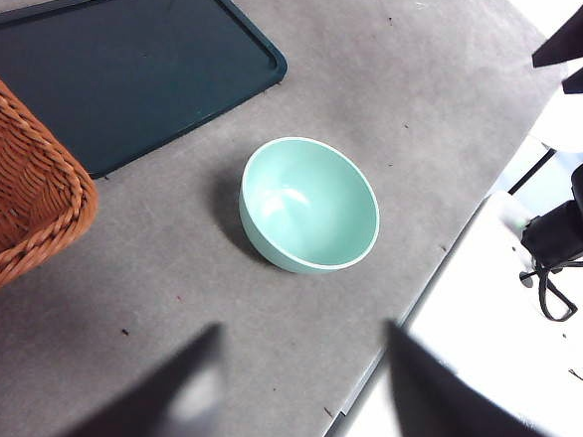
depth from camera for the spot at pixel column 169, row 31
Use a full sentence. Looking through the camera, the spot at pixel column 169, row 31 is about 45.1 cm away.
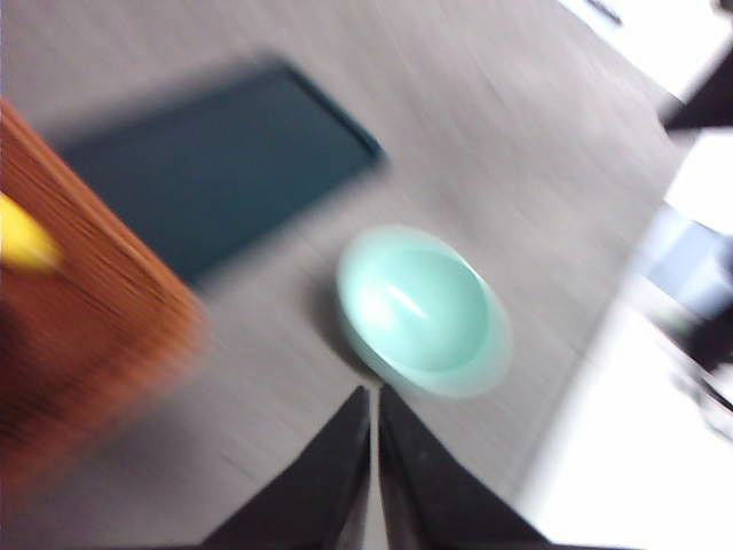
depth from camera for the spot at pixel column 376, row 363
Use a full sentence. Looking through the camera, the spot at pixel column 376, row 363 is about 37.1 cm away.
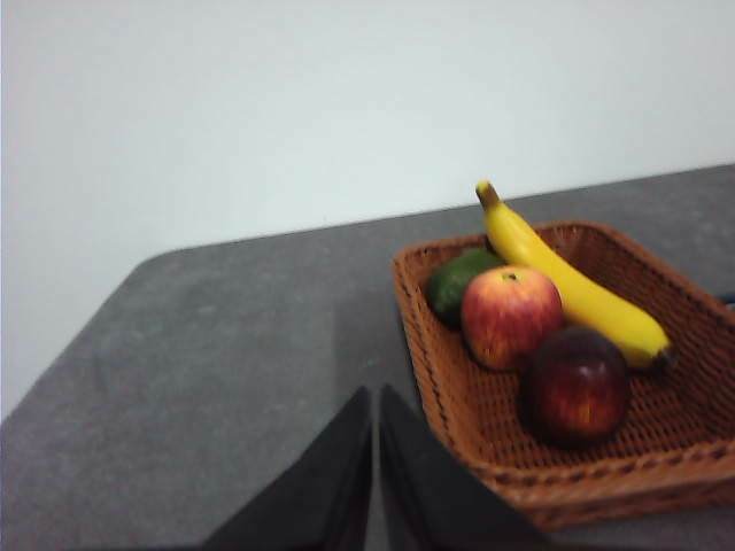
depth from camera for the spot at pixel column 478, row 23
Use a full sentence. Looking through the camera, the spot at pixel column 478, row 23 is about 65.0 cm away.
